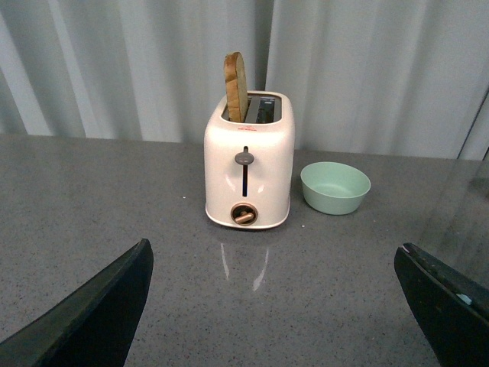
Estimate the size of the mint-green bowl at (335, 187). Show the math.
Physical span ≈ 11.4 cm
Edges: (302, 188), (370, 188)
Span in pixels = 370 - 302 = 68 px
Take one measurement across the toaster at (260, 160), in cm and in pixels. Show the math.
Physical span ≈ 12.1 cm
Edges: (205, 160), (293, 160)
Span in pixels = 293 - 205 = 88 px
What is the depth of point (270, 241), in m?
0.46
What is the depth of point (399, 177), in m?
0.64
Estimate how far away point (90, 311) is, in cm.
6.7
